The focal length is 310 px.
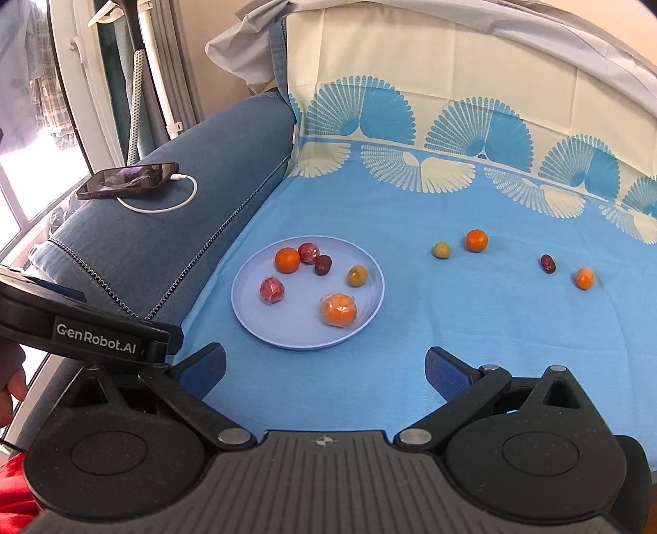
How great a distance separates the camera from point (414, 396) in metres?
0.306

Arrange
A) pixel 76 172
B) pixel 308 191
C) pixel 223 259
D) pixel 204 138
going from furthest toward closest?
pixel 76 172 > pixel 308 191 > pixel 204 138 > pixel 223 259

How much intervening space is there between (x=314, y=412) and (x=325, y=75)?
0.704 metres

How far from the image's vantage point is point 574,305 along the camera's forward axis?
361mm

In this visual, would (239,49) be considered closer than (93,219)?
No

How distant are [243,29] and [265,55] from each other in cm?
10.4

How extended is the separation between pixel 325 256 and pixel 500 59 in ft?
2.036

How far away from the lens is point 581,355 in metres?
0.302

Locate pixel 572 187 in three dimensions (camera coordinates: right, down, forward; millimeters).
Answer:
(640, -229, 585)

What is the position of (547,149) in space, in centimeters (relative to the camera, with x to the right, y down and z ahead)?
(54.7, -31.2, 56.5)

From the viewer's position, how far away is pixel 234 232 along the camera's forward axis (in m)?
0.506

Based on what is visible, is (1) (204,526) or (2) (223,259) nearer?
(1) (204,526)

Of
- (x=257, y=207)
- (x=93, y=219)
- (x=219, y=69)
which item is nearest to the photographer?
(x=93, y=219)

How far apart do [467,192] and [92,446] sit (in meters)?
0.686

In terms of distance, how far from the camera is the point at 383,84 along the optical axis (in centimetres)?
61.1

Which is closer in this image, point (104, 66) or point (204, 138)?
point (204, 138)

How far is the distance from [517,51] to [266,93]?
65.3 cm

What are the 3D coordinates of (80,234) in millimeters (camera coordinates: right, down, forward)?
(-306, -51, 290)

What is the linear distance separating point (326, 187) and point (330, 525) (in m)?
0.640

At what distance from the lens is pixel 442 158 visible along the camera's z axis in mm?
667

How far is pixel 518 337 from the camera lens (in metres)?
0.342

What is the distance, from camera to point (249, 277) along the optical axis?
0.434 meters

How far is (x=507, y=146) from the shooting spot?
601mm
